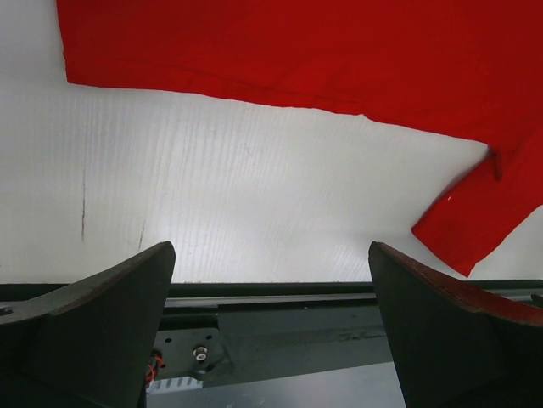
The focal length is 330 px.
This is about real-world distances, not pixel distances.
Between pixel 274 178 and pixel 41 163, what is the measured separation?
159 mm

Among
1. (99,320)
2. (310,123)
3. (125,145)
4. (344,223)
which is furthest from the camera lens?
(344,223)

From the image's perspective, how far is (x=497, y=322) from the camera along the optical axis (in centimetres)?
6.4

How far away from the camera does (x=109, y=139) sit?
0.699ft

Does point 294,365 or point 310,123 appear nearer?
point 310,123

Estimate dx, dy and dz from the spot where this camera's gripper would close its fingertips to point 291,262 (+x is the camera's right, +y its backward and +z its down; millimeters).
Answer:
(19, -177, 35)

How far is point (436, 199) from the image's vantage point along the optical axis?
343 millimetres

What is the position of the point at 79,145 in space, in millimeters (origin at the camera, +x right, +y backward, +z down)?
(-123, -209, -40)

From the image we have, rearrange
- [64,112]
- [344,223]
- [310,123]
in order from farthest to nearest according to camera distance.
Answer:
[344,223], [310,123], [64,112]

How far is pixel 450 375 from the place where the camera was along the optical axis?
0.081 meters

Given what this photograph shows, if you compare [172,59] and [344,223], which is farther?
[344,223]

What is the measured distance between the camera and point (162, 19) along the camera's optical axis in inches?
7.29

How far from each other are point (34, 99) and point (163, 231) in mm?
120

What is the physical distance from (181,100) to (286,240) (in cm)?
15.5

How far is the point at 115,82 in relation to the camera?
0.194 m

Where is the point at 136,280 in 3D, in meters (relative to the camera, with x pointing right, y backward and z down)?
(-0.045, -0.109, 0.023)

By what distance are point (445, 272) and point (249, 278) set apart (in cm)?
27.0

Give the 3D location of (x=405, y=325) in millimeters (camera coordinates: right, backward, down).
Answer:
(43, -108, 38)

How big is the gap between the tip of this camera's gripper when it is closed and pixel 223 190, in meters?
0.120

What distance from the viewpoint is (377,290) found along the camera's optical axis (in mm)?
137

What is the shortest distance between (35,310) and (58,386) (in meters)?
0.017

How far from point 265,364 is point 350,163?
10.57 inches

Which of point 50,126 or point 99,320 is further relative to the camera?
point 50,126

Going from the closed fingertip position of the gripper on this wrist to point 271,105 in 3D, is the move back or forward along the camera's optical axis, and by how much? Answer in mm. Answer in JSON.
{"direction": "forward", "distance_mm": 80}

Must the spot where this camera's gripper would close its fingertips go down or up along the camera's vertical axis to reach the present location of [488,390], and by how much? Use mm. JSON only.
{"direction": "down", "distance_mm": 21}

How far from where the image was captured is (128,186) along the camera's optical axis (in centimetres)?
23.4

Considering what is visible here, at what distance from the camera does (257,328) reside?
0.364 m
